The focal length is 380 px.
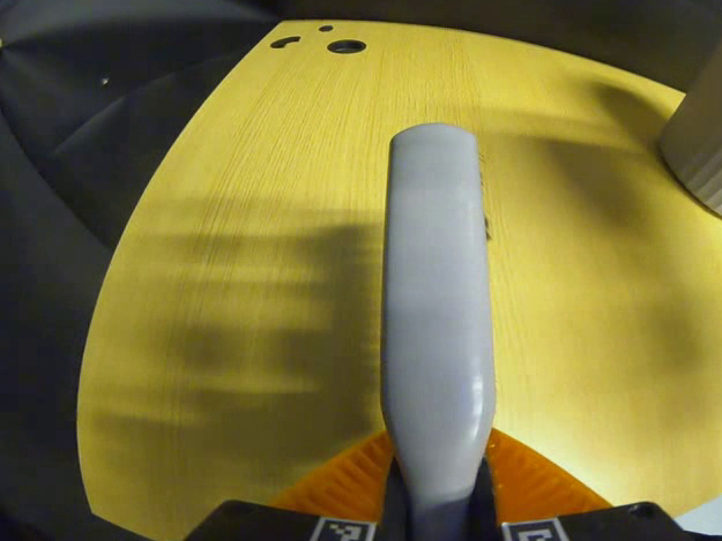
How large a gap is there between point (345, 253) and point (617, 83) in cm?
57.2

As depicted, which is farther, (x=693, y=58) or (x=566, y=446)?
(x=693, y=58)

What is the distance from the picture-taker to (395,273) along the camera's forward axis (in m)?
0.116

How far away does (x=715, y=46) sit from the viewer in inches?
12.11

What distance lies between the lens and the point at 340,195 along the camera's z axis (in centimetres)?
28.9

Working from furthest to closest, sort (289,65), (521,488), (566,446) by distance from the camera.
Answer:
(289,65), (566,446), (521,488)

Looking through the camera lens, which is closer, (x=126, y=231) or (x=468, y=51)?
(x=126, y=231)

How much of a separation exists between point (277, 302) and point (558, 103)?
421 millimetres

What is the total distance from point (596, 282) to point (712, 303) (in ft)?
0.456

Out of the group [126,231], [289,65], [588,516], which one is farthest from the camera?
[289,65]

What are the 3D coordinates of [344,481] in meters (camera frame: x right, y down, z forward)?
(-0.009, 0.076, 0.101)

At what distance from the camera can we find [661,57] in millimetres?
395

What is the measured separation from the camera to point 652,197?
0.956 feet

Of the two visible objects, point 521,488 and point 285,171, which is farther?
point 285,171

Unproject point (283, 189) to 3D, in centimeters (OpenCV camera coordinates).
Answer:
(-6.6, -7.4, 29.4)

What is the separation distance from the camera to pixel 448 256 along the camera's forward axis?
0.114m

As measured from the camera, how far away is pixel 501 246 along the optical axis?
262 mm

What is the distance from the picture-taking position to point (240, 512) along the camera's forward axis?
2.95 inches

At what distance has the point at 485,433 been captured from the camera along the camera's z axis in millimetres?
98

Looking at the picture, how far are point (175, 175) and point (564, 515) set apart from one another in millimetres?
374

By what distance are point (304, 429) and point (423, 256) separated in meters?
0.150

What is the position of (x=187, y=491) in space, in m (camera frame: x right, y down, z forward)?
(-0.120, 0.155, 0.175)

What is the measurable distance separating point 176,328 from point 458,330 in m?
0.206
